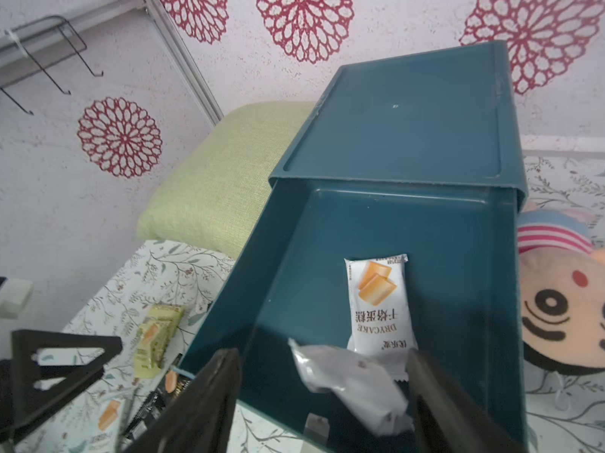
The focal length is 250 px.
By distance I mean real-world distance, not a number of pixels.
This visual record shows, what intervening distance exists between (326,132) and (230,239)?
219mm

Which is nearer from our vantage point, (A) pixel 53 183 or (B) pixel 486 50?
(B) pixel 486 50

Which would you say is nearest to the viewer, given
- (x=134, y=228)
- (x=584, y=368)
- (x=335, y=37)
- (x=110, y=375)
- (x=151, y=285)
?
(x=584, y=368)

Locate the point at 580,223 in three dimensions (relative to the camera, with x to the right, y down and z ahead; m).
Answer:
(0.319, -0.003, 0.264)

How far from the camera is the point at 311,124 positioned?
0.848 ft

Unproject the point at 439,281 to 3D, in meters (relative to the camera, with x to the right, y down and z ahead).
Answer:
(0.107, 0.040, 0.190)

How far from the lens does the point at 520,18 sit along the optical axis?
345 mm

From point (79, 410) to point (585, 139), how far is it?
92.3 centimetres

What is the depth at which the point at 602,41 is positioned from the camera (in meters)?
0.318

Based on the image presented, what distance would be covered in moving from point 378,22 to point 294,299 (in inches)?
18.68

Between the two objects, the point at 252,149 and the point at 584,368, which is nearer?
the point at 584,368

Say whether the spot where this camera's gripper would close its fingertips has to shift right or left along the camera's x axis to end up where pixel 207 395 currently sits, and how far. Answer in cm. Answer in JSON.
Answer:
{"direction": "left", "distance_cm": 3.6}

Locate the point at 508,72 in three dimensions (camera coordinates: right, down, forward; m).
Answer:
(0.179, -0.125, 0.204)

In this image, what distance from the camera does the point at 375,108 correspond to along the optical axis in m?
0.241

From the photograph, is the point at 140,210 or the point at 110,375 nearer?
the point at 110,375

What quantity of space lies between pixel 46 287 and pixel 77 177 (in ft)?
0.737

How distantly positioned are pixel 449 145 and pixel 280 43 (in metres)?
0.516

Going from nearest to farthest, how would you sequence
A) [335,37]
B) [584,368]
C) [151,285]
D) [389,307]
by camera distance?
[389,307] → [584,368] → [335,37] → [151,285]

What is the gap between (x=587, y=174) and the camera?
358 mm

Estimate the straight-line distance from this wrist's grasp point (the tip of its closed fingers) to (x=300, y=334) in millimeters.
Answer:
120

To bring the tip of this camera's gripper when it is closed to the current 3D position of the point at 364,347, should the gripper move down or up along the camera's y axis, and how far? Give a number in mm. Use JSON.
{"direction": "down", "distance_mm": 29}

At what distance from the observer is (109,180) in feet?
2.072

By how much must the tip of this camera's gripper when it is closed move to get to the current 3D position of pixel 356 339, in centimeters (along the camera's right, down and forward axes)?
(3.1, 2.6, 8.3)

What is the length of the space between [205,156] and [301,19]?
31.6 centimetres

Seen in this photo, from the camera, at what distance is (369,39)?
0.462 meters

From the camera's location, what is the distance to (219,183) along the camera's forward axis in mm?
425

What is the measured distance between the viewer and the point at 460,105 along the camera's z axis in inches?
7.90
